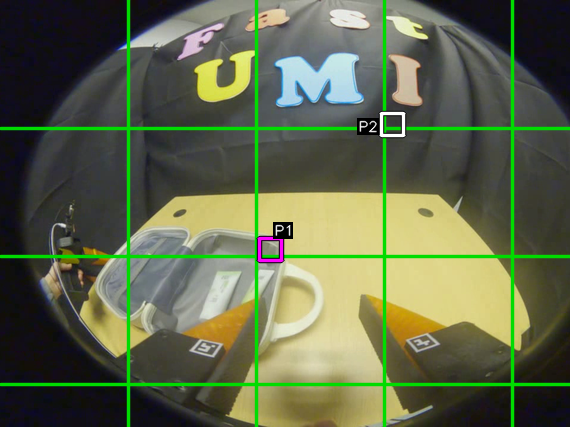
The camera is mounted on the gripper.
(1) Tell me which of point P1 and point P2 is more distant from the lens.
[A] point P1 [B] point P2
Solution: B
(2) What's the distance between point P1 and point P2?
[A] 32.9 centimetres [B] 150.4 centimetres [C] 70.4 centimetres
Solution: C
